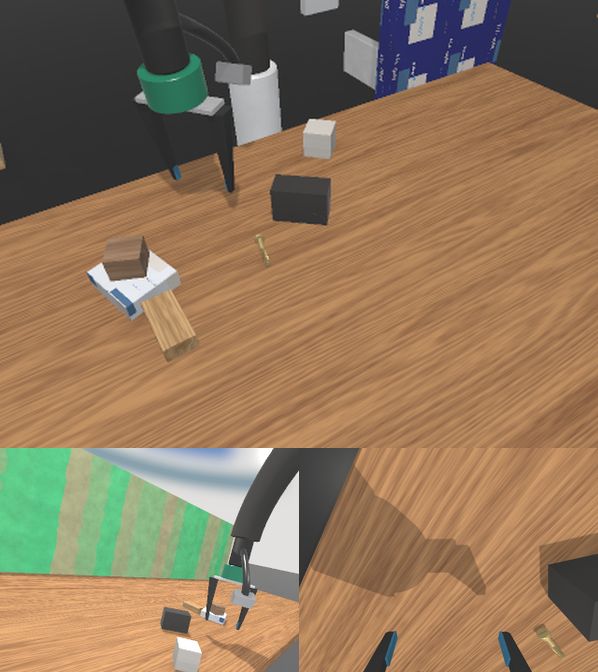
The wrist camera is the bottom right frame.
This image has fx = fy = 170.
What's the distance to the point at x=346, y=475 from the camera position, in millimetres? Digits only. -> 688
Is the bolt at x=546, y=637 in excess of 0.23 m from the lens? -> No
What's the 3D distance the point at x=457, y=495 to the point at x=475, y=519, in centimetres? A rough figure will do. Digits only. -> 2
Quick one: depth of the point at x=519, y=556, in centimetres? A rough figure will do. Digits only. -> 13
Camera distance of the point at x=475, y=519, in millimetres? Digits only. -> 115
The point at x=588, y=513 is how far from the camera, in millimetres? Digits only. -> 115
